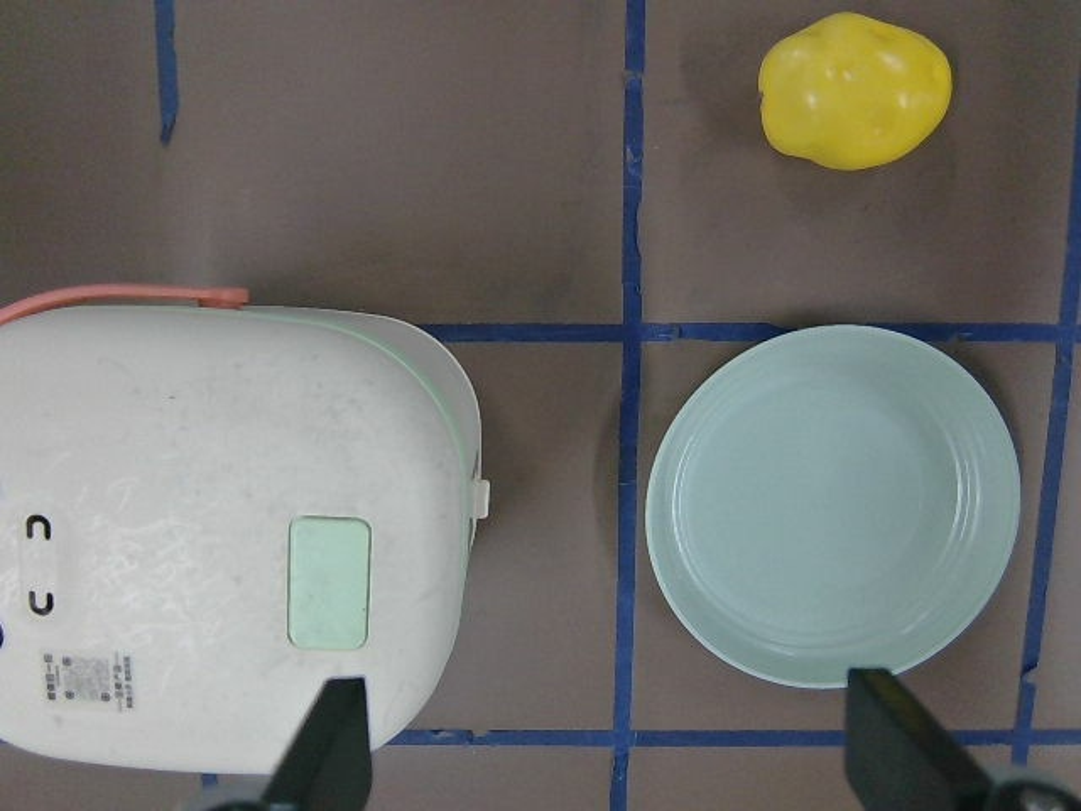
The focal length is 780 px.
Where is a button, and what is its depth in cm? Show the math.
Position in the image: (328, 548)
Edges: (327, 649), (330, 517)
Apparent size = √((330 − 327)² + (649 − 517)²) = 132 px
Real size ≈ 4.5 cm
Depth = focal length × real size ÷ apparent size = 780 × 4.5 ÷ 132 = 26.6 cm
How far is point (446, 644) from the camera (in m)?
0.277
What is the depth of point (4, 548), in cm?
25.1
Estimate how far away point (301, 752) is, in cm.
11.9
